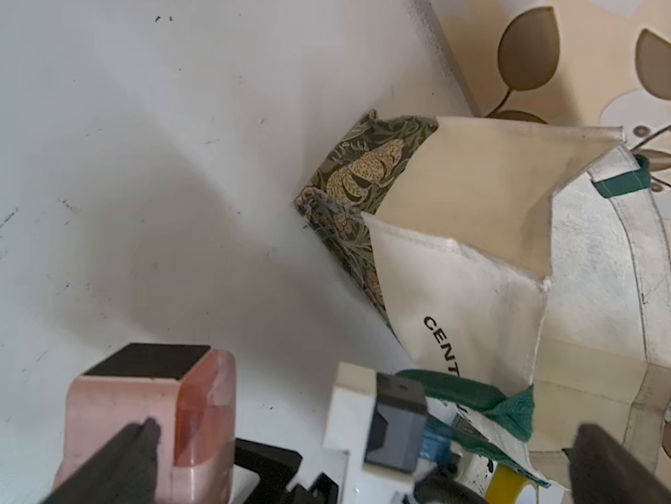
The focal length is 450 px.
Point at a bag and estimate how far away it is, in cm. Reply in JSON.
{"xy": [490, 224], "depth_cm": 28.5}
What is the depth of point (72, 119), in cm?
28.4
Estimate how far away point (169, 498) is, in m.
0.20
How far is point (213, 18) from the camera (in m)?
0.34
